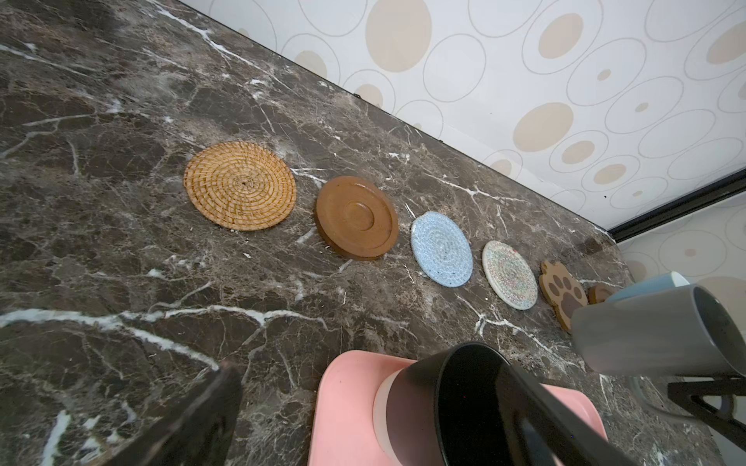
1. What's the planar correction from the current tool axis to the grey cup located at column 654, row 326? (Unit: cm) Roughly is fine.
It's 29 centimeters to the right and 11 centimeters down in the gripper's frame.
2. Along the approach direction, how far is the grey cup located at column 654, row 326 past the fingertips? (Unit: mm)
Close to 132 millimeters.
